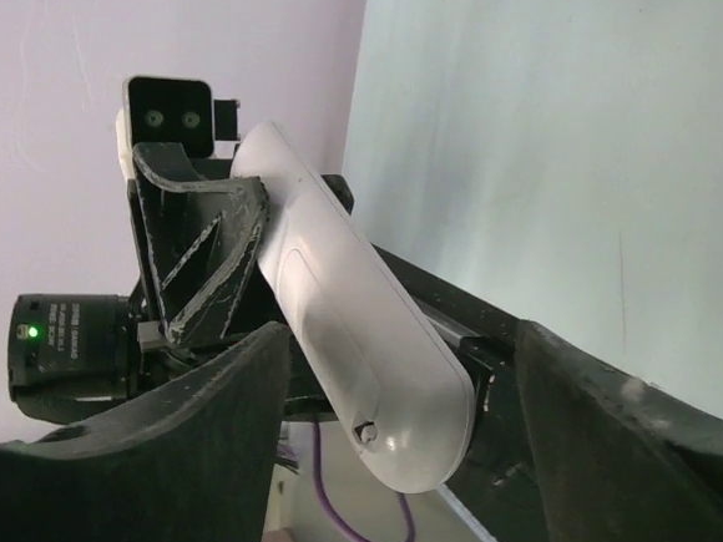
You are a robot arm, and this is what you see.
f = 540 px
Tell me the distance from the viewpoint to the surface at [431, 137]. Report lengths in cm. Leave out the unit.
47.3
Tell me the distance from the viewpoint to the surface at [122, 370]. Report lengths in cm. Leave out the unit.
28.3
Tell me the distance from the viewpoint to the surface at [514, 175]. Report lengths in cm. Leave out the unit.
37.0
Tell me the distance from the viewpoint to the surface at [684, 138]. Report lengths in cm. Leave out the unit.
25.3
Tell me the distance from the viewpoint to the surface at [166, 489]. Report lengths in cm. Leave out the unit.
7.6
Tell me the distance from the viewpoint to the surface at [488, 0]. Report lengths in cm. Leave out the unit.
40.9
